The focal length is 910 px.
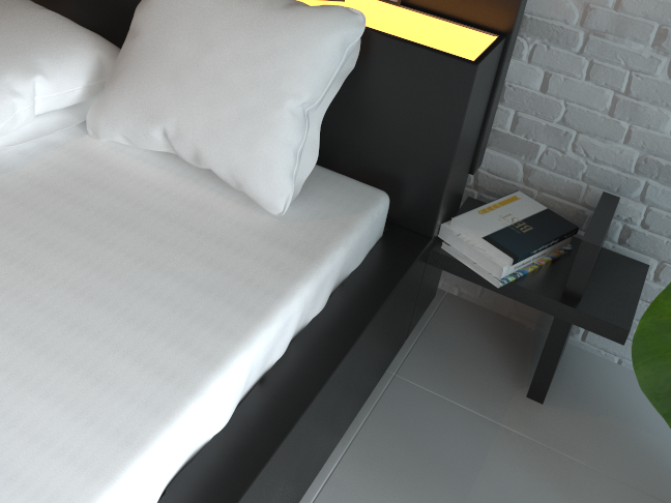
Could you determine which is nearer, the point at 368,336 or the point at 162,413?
the point at 162,413

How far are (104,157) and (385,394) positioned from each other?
833 mm

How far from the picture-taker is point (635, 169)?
2140 mm

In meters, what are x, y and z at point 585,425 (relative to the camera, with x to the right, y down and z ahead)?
(0.57, 0.39, 2.21)

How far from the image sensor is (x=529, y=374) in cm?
232

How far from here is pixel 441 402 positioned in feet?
7.16

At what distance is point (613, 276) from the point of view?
7.09 feet

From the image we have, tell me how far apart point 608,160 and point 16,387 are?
141cm

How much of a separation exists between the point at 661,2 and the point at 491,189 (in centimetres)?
62

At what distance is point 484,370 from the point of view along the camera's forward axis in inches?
90.5

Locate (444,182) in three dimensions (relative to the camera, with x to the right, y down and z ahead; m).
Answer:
(0.24, -0.15, 2.02)

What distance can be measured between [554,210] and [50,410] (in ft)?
4.46

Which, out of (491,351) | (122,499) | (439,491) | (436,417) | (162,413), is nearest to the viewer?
(122,499)

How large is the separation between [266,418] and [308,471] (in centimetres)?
27

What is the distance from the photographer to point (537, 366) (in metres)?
2.19

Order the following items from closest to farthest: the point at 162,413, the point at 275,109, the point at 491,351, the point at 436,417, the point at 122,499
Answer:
the point at 122,499, the point at 162,413, the point at 275,109, the point at 436,417, the point at 491,351

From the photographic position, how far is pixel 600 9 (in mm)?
1995

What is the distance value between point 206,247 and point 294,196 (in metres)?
0.26

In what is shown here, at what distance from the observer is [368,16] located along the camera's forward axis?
6.53 ft

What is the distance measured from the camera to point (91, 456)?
4.32 ft

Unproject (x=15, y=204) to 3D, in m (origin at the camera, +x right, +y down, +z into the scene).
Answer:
(-0.62, -0.09, 1.76)

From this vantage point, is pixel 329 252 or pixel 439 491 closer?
pixel 329 252

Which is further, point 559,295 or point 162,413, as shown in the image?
point 559,295
